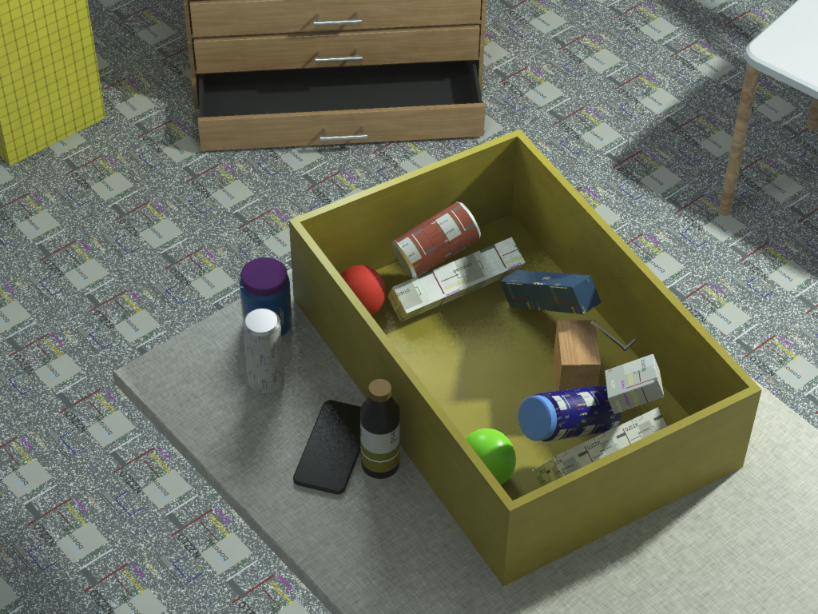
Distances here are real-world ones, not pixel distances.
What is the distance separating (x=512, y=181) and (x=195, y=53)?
58.80 inches

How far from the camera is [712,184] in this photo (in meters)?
4.01

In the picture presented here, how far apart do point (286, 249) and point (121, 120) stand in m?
0.59

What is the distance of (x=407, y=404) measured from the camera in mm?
2396

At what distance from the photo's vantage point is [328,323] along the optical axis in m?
2.57

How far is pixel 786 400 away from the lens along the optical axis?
3579mm

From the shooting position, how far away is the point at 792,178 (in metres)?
4.03

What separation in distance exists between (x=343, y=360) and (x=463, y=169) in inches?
13.85

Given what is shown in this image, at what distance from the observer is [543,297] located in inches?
101.31

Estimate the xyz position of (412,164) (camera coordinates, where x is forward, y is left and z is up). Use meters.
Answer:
(4.047, -0.008, 0.330)

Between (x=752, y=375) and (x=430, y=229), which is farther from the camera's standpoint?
(x=752, y=375)

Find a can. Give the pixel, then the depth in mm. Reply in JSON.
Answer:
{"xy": [264, 351], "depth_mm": 2474}

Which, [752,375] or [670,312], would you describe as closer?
[670,312]

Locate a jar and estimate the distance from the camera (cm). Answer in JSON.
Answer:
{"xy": [567, 414], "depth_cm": 232.3}

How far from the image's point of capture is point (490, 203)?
2.75 metres

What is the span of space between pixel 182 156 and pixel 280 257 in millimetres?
405

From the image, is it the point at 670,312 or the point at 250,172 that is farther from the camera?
the point at 250,172

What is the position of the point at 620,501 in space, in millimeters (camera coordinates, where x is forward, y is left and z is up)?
(2342, -283, -261)

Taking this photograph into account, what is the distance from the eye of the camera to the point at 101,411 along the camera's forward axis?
11.625 ft
